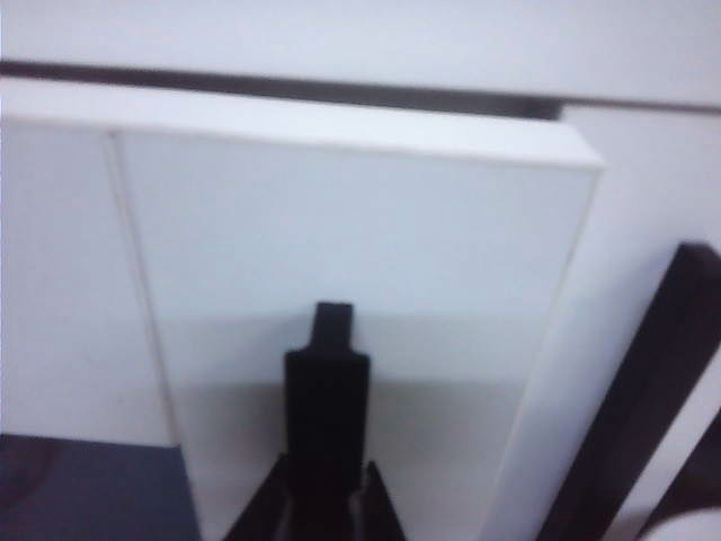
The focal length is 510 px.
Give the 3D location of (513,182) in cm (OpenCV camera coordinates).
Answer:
(1.9, -1.2, 6.9)

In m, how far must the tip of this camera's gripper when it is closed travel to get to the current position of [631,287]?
0.068

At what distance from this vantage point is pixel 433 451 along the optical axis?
10.4cm

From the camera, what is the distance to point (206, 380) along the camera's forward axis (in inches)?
3.52

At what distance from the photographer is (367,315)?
82 mm

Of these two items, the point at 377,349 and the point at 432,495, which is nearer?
the point at 377,349

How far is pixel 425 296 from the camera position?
80 mm

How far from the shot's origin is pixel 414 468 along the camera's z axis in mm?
107

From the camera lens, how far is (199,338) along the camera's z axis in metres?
0.085

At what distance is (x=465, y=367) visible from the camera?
90 mm

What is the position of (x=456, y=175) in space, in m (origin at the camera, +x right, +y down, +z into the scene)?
(0.012, -0.013, 0.068)

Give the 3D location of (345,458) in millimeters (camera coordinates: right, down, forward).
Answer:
(-4, 29, 79)

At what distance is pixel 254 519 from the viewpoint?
3.03 inches

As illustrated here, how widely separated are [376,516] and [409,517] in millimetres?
46

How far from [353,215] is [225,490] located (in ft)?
0.225

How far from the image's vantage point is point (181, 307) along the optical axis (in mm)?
82

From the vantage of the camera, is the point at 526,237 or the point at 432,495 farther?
the point at 432,495

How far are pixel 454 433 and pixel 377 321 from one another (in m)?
0.033

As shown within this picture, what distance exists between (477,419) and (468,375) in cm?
1.3

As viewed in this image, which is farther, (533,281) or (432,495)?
(432,495)

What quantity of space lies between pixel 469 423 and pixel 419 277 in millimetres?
37

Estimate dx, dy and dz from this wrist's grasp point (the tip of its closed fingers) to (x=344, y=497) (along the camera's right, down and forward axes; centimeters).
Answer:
(0.5, -0.2, -1.2)

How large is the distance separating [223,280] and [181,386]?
24 millimetres
